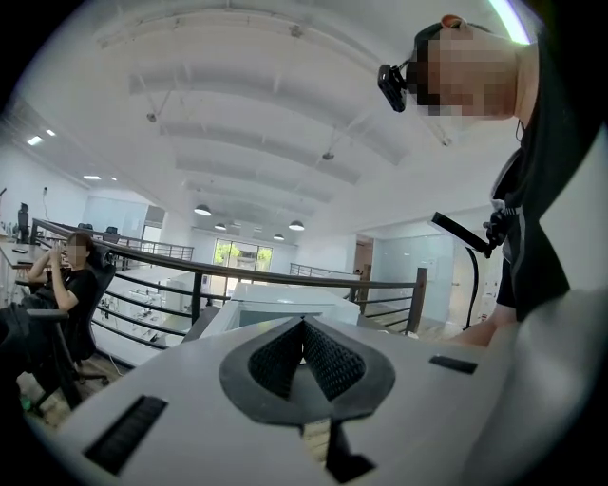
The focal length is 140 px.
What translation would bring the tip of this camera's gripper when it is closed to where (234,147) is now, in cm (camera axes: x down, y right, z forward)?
(-289.0, -212.1, 346.5)

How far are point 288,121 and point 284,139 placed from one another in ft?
1.70

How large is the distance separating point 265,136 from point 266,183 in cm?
197.1

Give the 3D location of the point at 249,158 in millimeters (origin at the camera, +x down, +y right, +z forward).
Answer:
(-2652, -1763, 4013)

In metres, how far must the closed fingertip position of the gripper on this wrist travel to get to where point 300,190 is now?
5.61

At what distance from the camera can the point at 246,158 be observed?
4.02m

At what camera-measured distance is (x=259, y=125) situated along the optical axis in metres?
2.93

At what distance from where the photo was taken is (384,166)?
3.68m

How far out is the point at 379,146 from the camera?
9.873 ft

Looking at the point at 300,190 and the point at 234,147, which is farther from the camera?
the point at 300,190

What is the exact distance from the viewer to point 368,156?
3.43m

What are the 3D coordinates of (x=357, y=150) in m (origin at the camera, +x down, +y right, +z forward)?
(-2.461, 1.399, 3.327)

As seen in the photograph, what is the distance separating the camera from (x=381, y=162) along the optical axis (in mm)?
3554

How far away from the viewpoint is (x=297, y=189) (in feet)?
17.24

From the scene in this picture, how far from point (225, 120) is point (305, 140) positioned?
2.14m

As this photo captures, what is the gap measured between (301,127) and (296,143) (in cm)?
51.4

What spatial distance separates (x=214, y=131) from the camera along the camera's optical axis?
9.678 ft

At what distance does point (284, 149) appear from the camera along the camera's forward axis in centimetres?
363.5

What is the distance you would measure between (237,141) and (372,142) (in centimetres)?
362.2

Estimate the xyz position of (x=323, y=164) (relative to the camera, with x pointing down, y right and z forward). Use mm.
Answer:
(-2367, 555, 4030)

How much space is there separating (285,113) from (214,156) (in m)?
2.78
